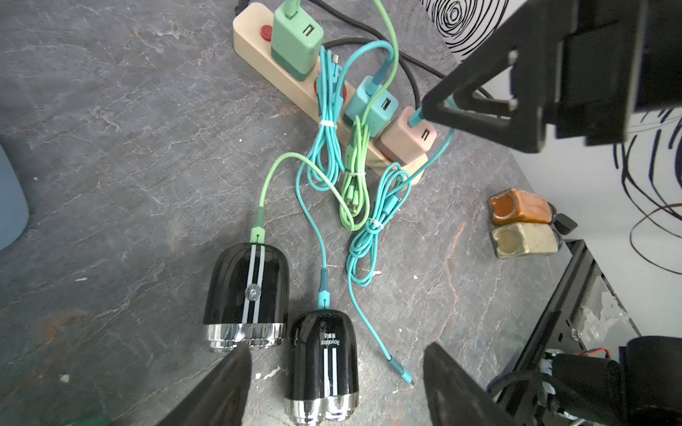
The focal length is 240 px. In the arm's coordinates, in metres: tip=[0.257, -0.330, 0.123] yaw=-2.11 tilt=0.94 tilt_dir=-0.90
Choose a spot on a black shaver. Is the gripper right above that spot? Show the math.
Black shaver: pixel (324, 372)
Going straight down, the gripper lands at: (284, 336)
Error right in the picture ≈ 0.029 m
Error up in the picture ≈ -0.021 m
Picture right, in the arm's axes = (cos(yaw), sin(yaw)) = (cos(-2.11), sin(-2.11)) = (-0.513, -0.858)
Picture up, in the arm's axes = (-sin(yaw), cos(yaw)) = (0.858, -0.513)
Move = error right × picture right + error up × picture up = 0.029 × (-0.513, -0.858) + (-0.021) × (0.858, -0.513) = (-0.033, -0.014) m
Goal = tip + move = (0.257, -0.330) + (-0.033, -0.014) = (0.224, -0.344) m
Distance to move = √((-0.033)² + (-0.014)²) = 0.036 m
Lined up (within 0.02 m)? 0.036 ≥ 0.02, so no
